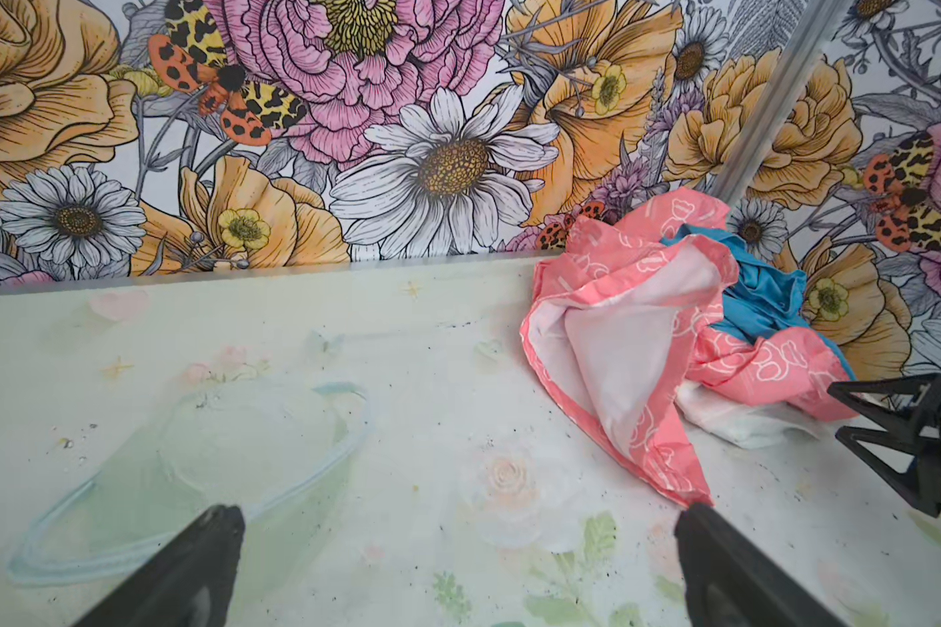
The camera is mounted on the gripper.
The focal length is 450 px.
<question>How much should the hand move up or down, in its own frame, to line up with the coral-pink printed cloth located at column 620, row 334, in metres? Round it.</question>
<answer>0.17 metres down.</answer>
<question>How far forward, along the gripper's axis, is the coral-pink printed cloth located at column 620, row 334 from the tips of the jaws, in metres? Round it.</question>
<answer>~0.32 metres.</answer>
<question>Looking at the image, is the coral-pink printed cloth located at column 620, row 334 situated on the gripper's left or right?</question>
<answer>Right.</answer>
